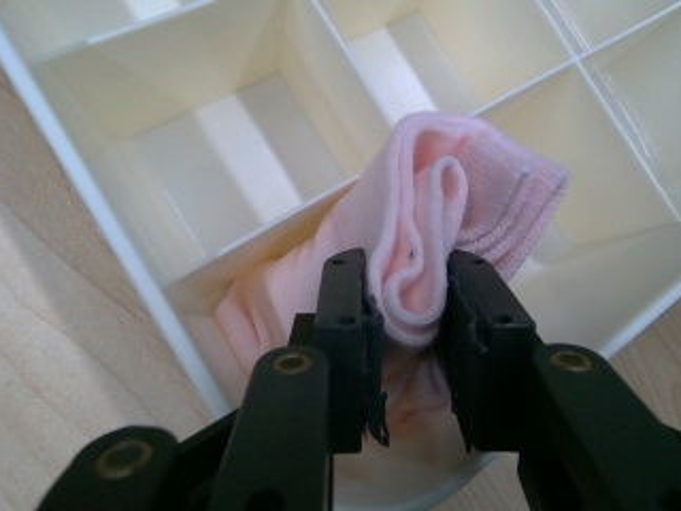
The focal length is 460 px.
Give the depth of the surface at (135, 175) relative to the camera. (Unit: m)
0.148 metres
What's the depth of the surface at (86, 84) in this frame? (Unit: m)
0.118 metres
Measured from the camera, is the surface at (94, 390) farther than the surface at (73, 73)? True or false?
true
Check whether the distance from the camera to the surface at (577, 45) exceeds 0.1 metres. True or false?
true
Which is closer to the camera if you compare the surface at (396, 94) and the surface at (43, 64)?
the surface at (43, 64)
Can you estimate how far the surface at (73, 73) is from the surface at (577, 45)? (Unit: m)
0.186 metres
